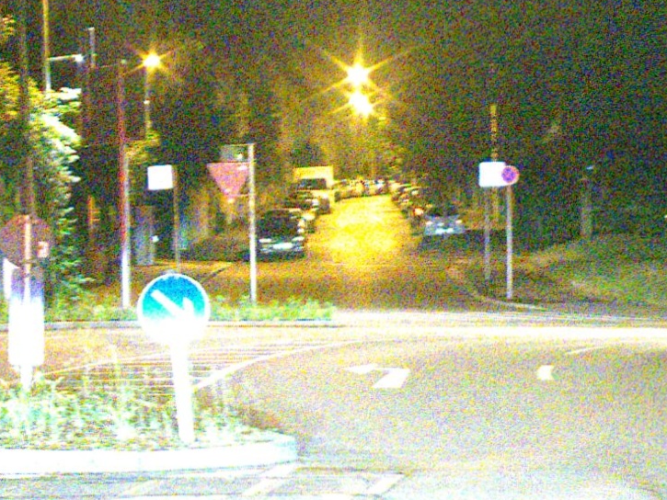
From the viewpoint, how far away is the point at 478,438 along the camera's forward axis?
2109 centimetres

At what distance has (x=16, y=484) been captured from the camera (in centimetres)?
1791

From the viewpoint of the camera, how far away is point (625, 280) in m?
72.5

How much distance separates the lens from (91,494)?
17193 mm

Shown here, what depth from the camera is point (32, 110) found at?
59875mm

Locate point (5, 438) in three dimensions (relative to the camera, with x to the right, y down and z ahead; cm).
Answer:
(-196, 113, 1889)

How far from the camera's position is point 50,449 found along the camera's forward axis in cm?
1842

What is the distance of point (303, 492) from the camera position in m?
17.0

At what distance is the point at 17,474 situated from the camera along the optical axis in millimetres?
18281

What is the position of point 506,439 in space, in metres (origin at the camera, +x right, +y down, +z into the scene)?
(1.17, 1.27, 21.28)

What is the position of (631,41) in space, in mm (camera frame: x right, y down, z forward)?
(6864, -4768, 72776)

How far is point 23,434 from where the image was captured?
19.4m
